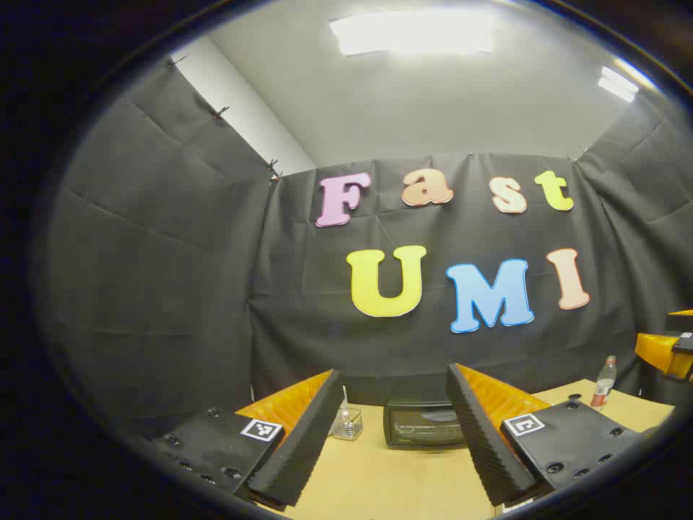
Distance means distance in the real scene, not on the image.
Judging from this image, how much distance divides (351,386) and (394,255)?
2.303 feet

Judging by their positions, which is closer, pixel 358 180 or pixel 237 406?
pixel 237 406

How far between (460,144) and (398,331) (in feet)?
8.648

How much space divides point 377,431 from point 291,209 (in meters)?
1.322

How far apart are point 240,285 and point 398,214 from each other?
0.875 meters

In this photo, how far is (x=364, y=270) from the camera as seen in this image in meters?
1.035

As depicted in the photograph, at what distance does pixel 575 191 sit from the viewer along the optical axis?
31.13 inches

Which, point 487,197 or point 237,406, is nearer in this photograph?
point 237,406

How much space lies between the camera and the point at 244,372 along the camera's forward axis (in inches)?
34.14

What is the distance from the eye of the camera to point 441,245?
3.199ft

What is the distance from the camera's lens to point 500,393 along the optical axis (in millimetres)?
87

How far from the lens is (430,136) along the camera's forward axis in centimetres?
226.8

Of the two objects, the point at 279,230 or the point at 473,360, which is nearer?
the point at 473,360

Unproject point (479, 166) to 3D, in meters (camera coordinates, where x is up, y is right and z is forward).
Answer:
(0.637, 0.750, 1.082)

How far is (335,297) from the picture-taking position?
40.32 inches

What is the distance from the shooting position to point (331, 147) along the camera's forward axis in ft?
9.082

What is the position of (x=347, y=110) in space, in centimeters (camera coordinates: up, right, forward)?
(198.1, -8.4, 218.9)

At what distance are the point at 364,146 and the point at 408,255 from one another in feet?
7.649

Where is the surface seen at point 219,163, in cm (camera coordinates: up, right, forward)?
(60.6, -75.0, 105.8)

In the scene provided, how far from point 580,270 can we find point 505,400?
1158 mm

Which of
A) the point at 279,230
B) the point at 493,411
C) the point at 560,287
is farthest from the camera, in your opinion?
the point at 279,230

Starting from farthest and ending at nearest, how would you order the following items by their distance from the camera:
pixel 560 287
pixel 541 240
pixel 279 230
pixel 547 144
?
pixel 547 144
pixel 279 230
pixel 541 240
pixel 560 287

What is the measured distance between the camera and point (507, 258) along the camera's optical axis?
0.844 metres
